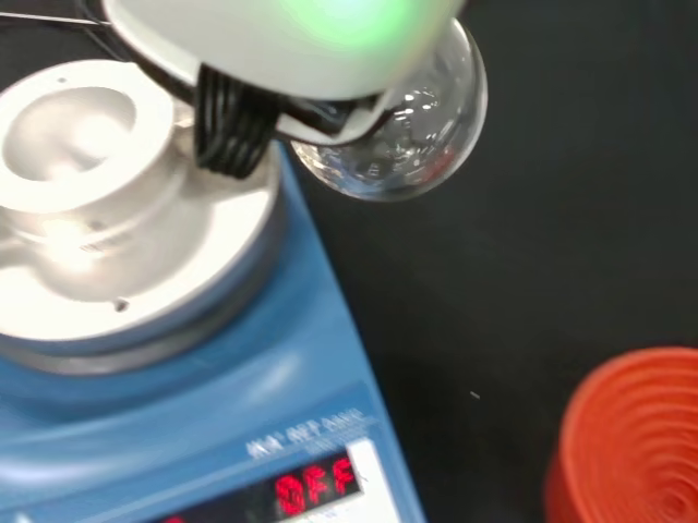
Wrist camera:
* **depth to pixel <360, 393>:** 25.3 cm
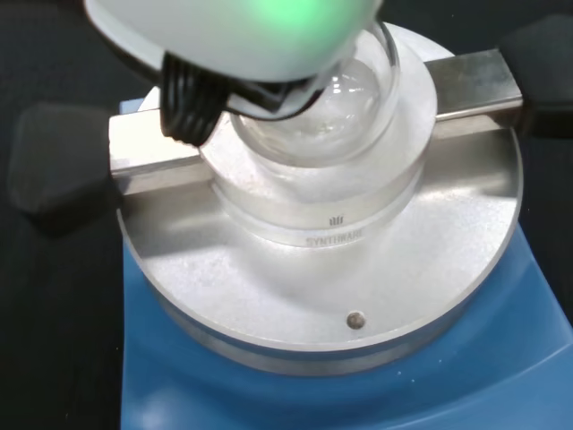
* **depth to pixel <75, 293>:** 24.4 cm
